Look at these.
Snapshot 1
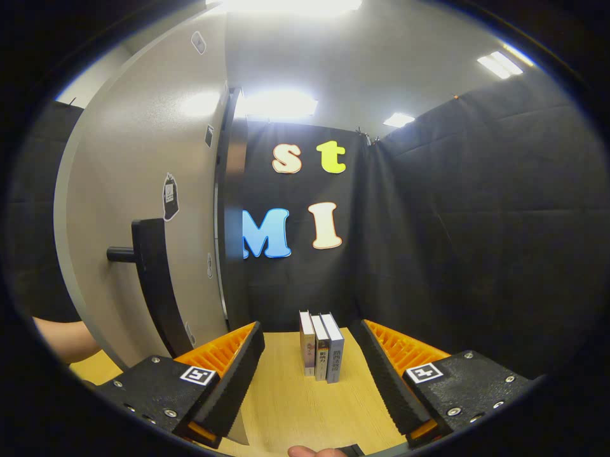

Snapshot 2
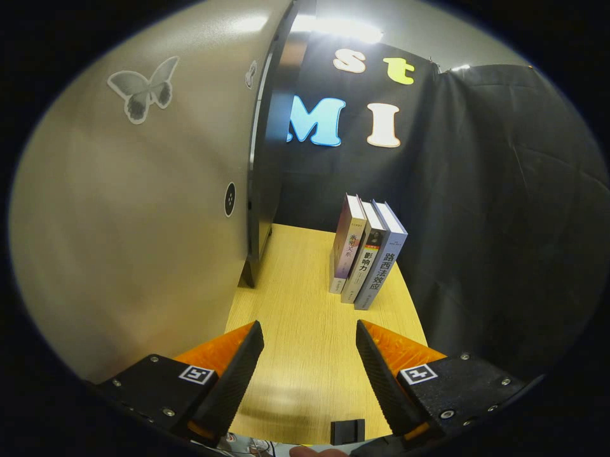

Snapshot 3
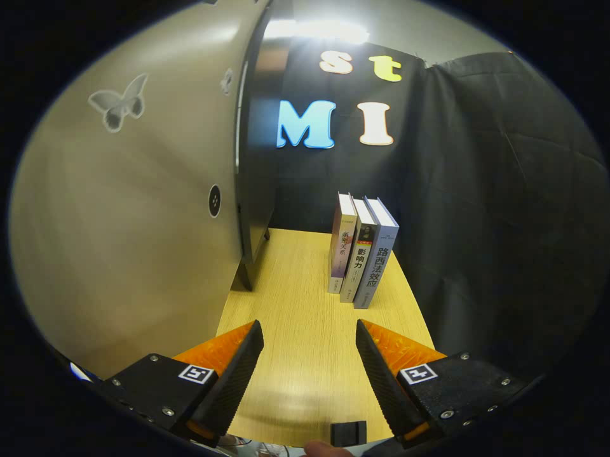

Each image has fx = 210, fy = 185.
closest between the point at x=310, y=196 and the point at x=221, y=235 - The point at x=221, y=235.
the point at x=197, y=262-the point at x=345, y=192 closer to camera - The point at x=197, y=262.
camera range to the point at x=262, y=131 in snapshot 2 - 27.4 cm.
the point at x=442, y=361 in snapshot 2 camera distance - 6.0 cm.
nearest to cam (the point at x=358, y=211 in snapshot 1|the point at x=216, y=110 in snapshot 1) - The point at x=216, y=110 in snapshot 1.
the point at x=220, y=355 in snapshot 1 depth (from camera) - 8.4 cm.
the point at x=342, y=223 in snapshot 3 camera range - 38.3 cm.
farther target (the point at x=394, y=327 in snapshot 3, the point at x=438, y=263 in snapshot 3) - The point at x=438, y=263 in snapshot 3.
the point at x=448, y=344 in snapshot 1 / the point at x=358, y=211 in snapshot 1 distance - 100.2 cm.
